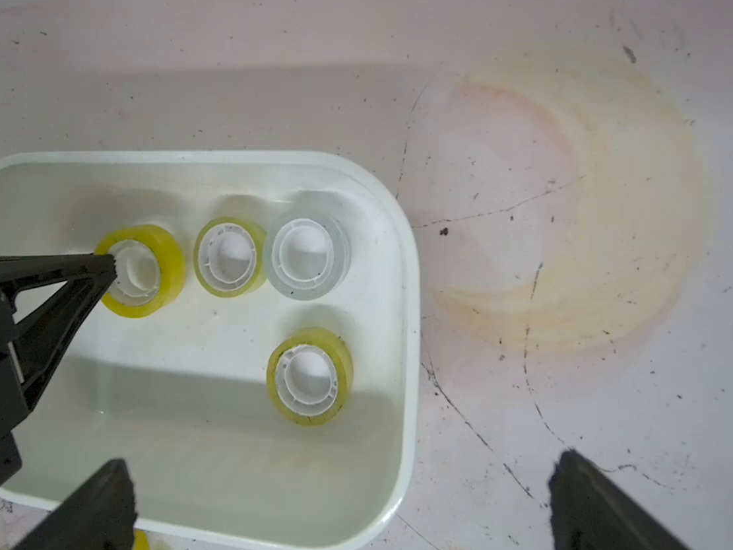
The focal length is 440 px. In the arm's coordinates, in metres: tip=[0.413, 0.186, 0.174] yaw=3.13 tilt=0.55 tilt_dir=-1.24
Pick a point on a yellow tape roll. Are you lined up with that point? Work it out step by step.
Yellow tape roll: at (311, 362)
Where the gripper would land: (395, 342)
Error right in the picture ~ -0.049 m
Error up in the picture ~ -0.014 m
Picture right, in the arm's axes = (cos(yaw), sin(yaw)) = (cos(3.13), sin(3.13)) = (-1.000, 0.012)
Picture up, in the arm's axes = (-sin(yaw), cos(yaw)) = (-0.012, -1.000)
Move = error right * picture right + error up * picture up = -0.049 * (-1.000, 0.012) + (-0.014) * (-0.012, -1.000) = (0.049, 0.013) m
Target = tip + move = (0.413, 0.186) + (0.049, 0.013) = (0.462, 0.199) m
Distance to move = sqrt(0.049**2 + 0.013**2) = 0.051 m
Lined up (within 0.02 m)? 0.051 >= 0.02, so no
